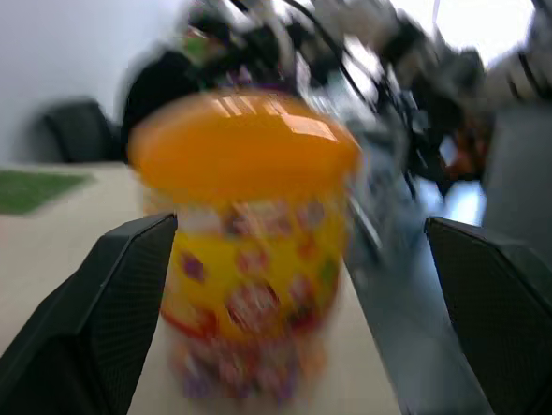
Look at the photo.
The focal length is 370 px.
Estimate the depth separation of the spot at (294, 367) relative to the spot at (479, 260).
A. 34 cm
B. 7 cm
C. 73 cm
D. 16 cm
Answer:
D
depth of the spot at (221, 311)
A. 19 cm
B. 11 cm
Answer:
A
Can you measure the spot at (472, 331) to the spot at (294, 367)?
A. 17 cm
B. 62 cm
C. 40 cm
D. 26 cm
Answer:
A
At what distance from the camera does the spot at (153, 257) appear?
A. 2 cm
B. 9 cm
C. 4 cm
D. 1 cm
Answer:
B
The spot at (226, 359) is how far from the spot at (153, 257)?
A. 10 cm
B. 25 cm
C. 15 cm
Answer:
C
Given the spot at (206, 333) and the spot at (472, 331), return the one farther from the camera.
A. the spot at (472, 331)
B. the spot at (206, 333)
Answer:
B
